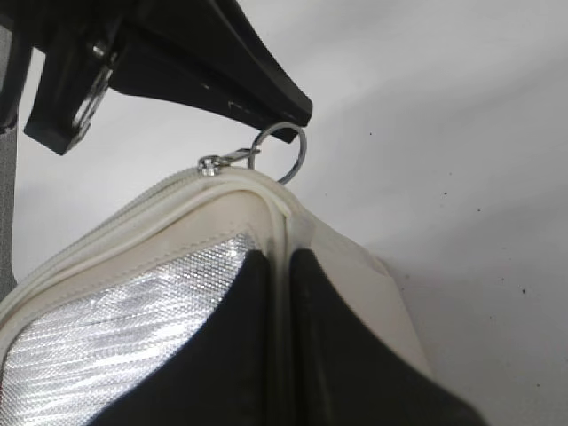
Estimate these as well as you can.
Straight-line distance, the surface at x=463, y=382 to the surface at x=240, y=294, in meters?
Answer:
It comes to 0.134 meters.
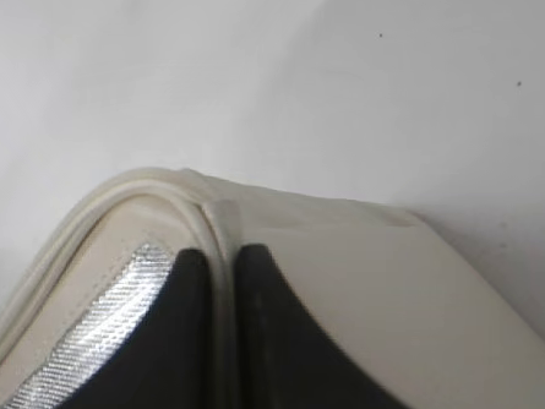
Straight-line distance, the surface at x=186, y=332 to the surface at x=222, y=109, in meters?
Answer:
It comes to 0.192 meters.
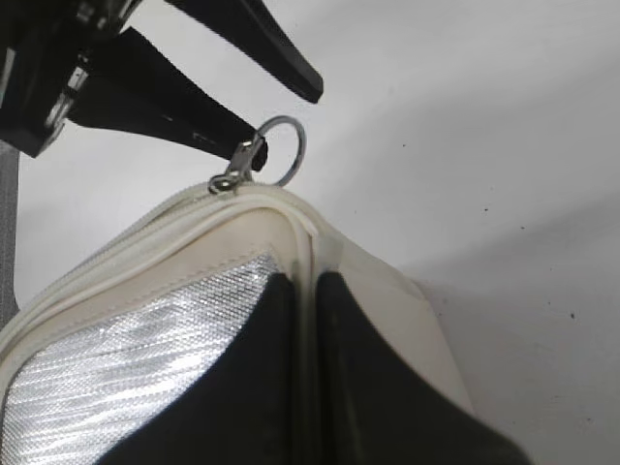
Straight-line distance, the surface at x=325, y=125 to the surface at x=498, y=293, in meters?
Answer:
It comes to 0.130 meters.
